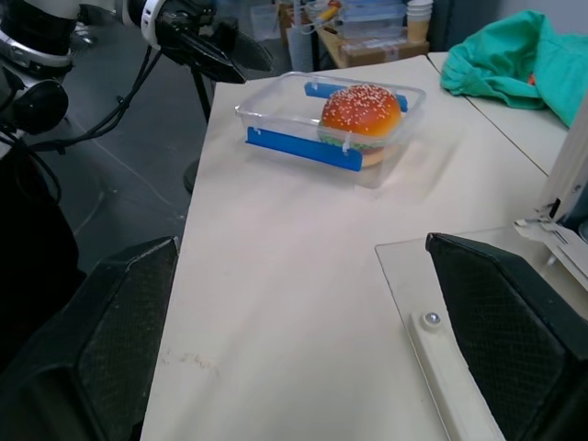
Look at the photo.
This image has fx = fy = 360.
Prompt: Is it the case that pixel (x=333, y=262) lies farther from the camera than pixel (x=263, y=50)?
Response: nope

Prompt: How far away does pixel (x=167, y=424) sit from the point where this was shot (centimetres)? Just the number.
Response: 23.0

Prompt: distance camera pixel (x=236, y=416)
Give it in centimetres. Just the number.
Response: 22.8

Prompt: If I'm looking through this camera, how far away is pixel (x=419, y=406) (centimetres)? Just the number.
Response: 21.8

